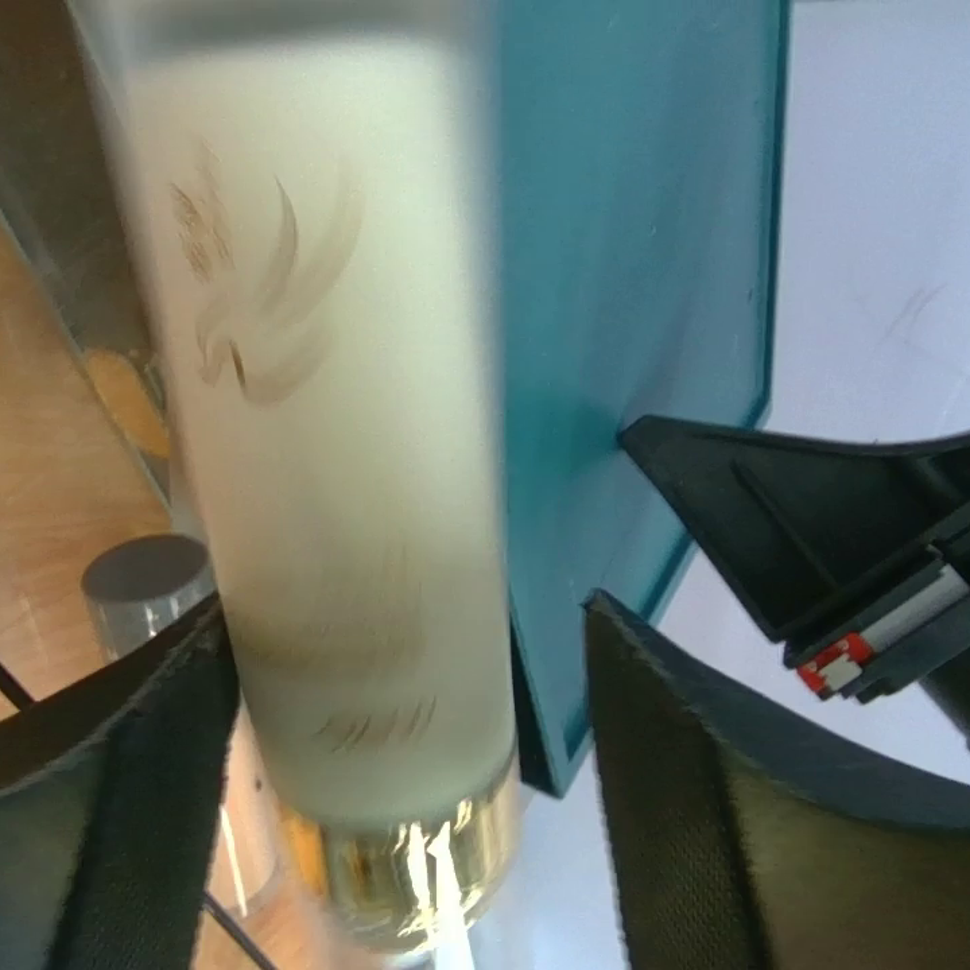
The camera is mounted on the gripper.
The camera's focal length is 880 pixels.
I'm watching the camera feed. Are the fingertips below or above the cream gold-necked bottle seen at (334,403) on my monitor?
below
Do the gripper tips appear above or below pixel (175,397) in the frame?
below
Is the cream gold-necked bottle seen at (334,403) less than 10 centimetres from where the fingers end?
yes
